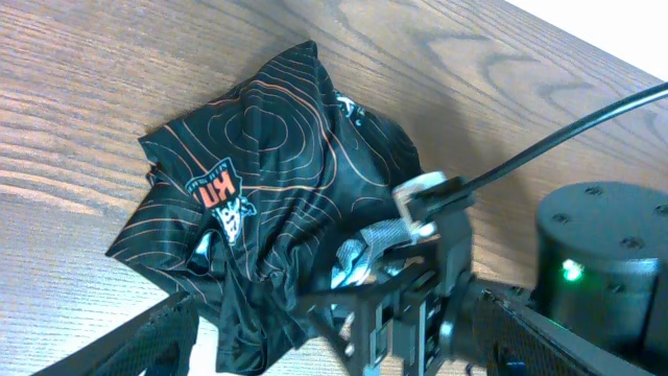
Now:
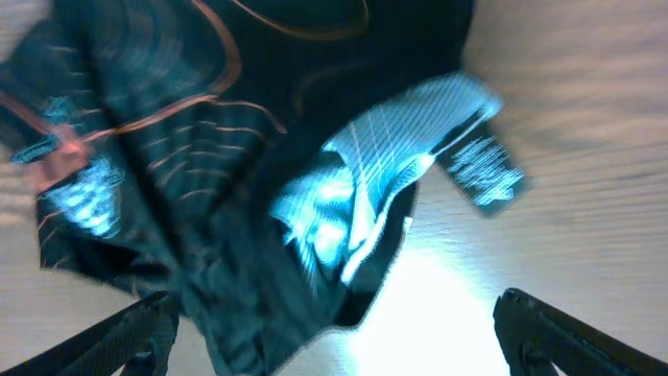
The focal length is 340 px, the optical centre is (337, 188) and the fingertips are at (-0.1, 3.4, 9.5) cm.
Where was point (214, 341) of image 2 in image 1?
[235, 338]
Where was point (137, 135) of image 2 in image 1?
[269, 194]
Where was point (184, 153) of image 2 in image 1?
[282, 210]
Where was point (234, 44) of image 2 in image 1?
[337, 170]
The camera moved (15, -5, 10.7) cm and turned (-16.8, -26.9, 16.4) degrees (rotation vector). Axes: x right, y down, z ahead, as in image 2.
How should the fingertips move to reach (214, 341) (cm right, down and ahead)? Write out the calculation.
Match in image 1: (235, 338)
Lens distortion: small
With the camera's turn undone = (235, 338) rotated by (16.8, 26.9, -16.4) degrees = (428, 227)
Parallax in x = 428 − 214 = 214 px
Pixels from centre = 428 − 337 = 91 px
Depth = (focal length × move right − pixels from centre × move ahead) / parallax = (340 × 15 − 91 × 10.7) / 214 = (5100 − 973.7) / 214 = 4126.3 / 214 = 19.3 cm
Right of the camera = (x − centre x) × depth / focal length = (214 − 337) × 19.3 / 340 = -7.0 cm
Down from the camera = (y − centre y) × depth / focal length = (341 − 188) × 19.3 / 340 = 8.7 cm
Offset = (right, down, depth) − fingertips = (-7.0, 8.7, 19.3) − (-0.1, 3.4, 9.5) = (-6.9, 5.3, 9.8) cm
Would closing now pinch that exact spot? no
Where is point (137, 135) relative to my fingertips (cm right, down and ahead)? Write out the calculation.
Match in image 1: (269, 194)
Lens distortion: small
With the camera's turn undone = (269, 194) rotated by (16.8, 26.9, -16.4) degrees = (421, 87)
Parallax in x = 421 − 137 = 284 px
Pixels from centre = 421 − 337 = 84 px
Depth = (focal length × move right − pixels from centre × move ahead) / parallax = (340 × 15 − 84 × 10.7) / 284 = (5100 − 898.8) / 284 = 4201.2 / 284 = 14.8 cm
Right of the camera = (x − centre x) × depth / focal length = (137 − 337) × 14.8 / 340 = -8.7 cm
Down from the camera = (y − centre y) × depth / focal length = (135 − 188) × 14.8 / 340 = -2.3 cm
Offset = (right, down, depth) − fingertips = (-8.7, -2.3, 14.8) − (-0.1, 3.4, 9.5) = (-8.6, -5.7, 5.3) cm
Would closing now pinch that exact spot? no
